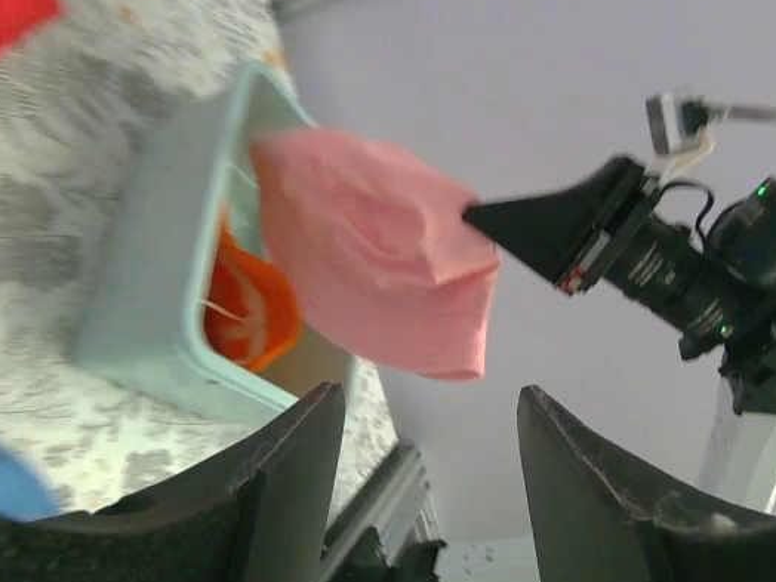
<question>fingertips—the pink hat distance?</question>
<answer>30.7 centimetres</answer>
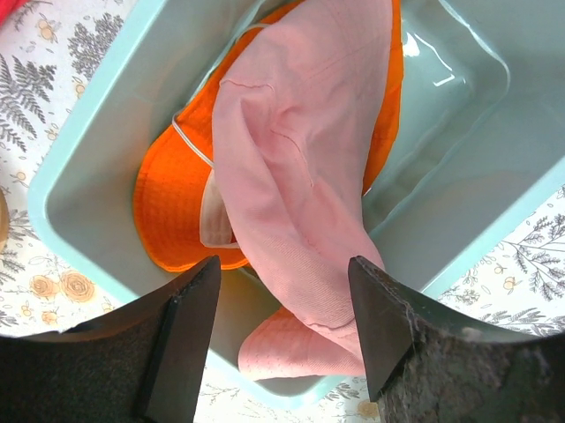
<question>fingertips—the orange hat seen at x=183, y=225 distance?</question>
<answer>14.2 centimetres</answer>
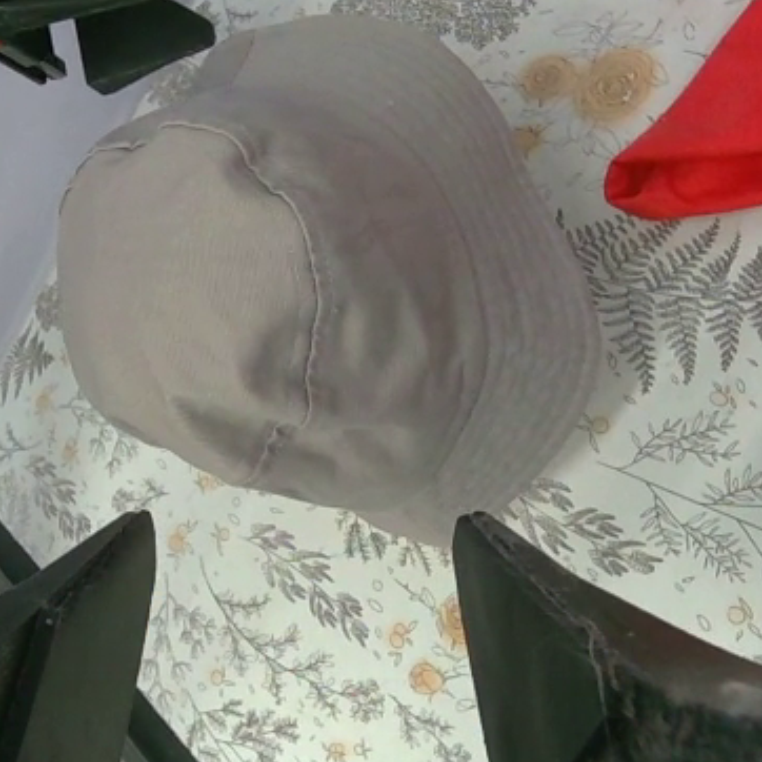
<question>fingertips—the grey hat distance?</question>
<answer>13.1 centimetres</answer>
